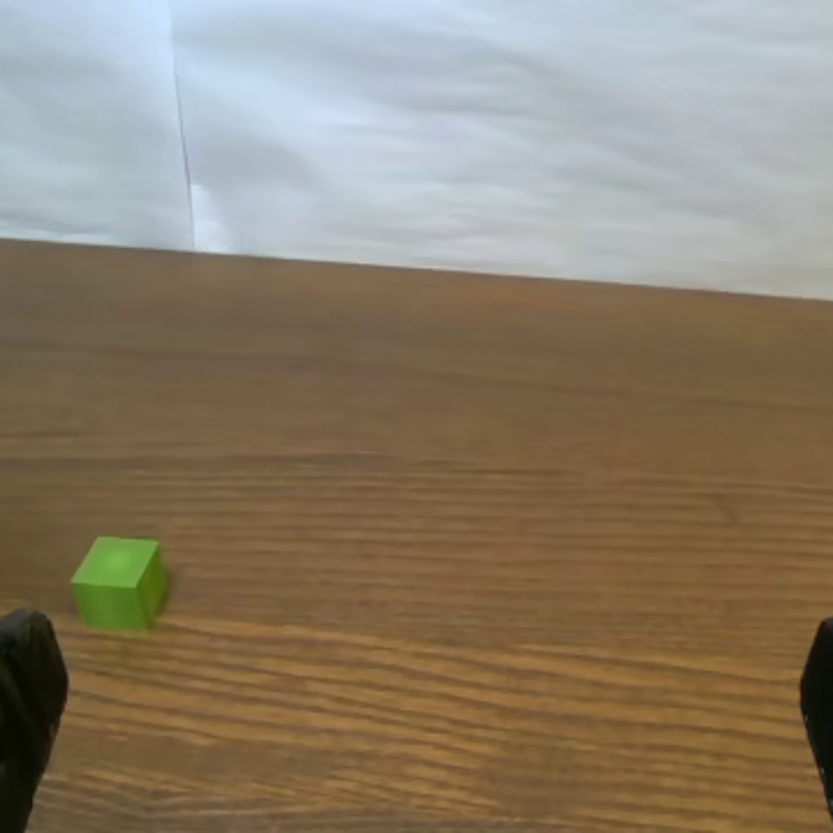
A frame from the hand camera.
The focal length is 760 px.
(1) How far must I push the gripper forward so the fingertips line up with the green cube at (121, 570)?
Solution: Looks like 16.6 cm.
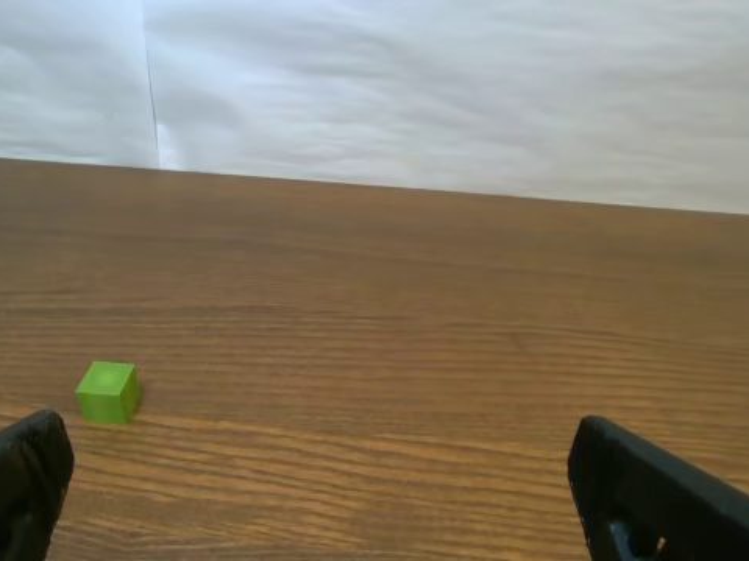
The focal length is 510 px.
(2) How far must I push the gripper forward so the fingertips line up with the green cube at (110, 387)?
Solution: Looks like 16.4 cm.
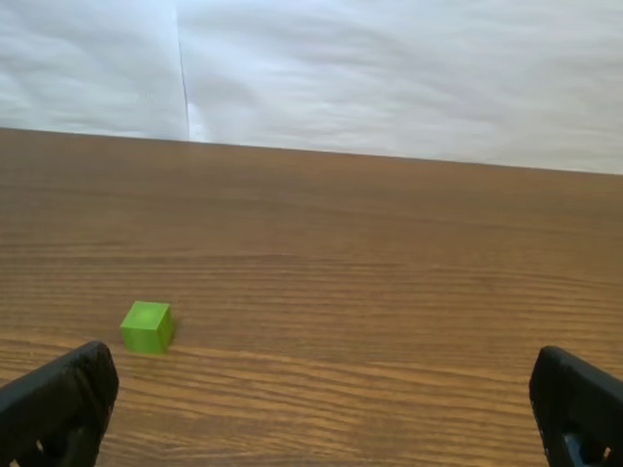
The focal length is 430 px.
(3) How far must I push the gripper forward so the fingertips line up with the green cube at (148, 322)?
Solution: Looks like 16.4 cm.
